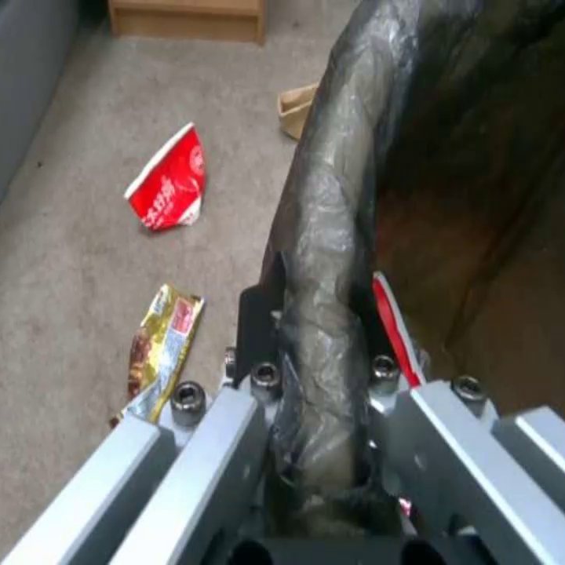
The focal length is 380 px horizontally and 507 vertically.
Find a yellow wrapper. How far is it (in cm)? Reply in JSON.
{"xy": [162, 342], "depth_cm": 51.4}
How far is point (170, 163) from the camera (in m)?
0.638
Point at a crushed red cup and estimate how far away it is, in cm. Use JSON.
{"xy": [164, 195], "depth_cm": 63.5}
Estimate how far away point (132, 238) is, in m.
0.636
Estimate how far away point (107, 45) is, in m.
0.978
